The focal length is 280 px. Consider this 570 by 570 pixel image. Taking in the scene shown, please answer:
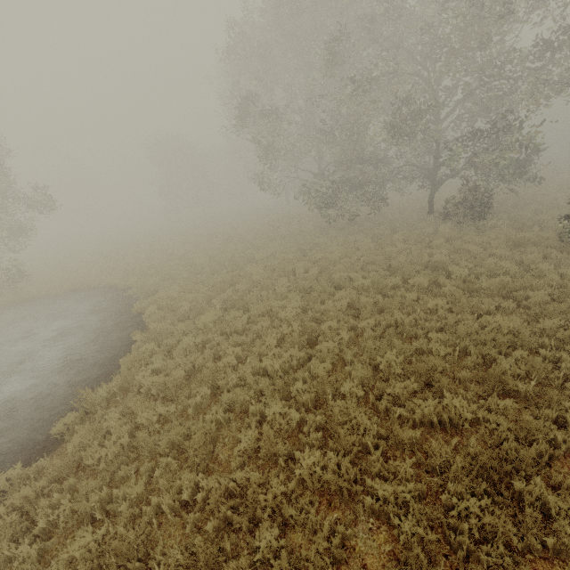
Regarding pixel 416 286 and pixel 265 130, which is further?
pixel 265 130

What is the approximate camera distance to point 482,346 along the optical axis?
22.2 ft

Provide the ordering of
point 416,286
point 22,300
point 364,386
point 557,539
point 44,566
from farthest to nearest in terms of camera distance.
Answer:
point 22,300, point 416,286, point 364,386, point 44,566, point 557,539

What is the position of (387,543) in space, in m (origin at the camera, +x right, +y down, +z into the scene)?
(1.39, 3.49, 3.85)

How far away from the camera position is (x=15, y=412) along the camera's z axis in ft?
25.5

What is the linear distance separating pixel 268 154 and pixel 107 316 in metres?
15.0

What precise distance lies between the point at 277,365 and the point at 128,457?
3.52 m

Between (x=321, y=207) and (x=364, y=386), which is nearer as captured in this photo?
(x=364, y=386)

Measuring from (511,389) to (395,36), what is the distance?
21273 millimetres

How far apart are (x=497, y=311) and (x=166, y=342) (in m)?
10.1

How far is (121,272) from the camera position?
1866 centimetres

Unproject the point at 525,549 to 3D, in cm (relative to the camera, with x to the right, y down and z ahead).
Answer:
(300, 330, 355)

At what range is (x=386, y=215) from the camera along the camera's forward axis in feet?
75.3

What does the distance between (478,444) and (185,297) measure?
35.8ft

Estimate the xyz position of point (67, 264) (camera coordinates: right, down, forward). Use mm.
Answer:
(-18564, -1784, 24297)

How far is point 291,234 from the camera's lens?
21.5 meters

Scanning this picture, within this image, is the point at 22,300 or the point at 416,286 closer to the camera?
the point at 416,286

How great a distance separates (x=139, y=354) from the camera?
885cm

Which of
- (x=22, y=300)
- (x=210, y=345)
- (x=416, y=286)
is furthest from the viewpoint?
(x=22, y=300)
